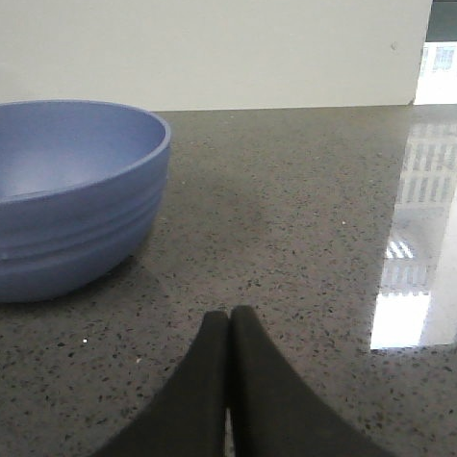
L/R of the light-blue bowl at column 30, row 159 w.r.t. gripper: left
end effector to the light-blue bowl axial (millimetres): 201
